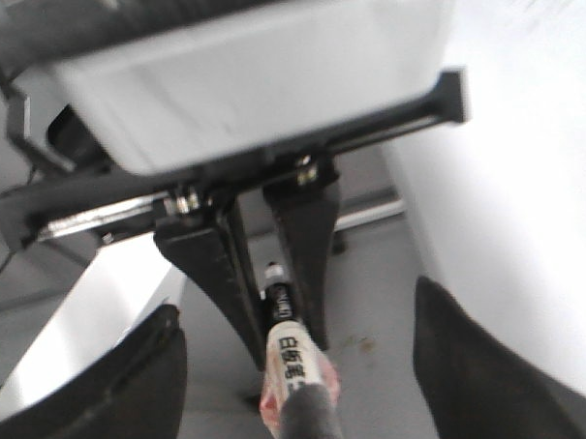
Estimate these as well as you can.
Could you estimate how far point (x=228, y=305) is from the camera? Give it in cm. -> 18.0 centimetres
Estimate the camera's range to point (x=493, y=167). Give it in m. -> 0.449 metres
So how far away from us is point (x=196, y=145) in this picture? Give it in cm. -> 9.2 centimetres
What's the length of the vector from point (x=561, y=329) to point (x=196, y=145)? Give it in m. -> 0.377 metres
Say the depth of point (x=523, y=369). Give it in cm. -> 8.0 centimetres
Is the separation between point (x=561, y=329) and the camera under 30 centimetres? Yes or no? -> no
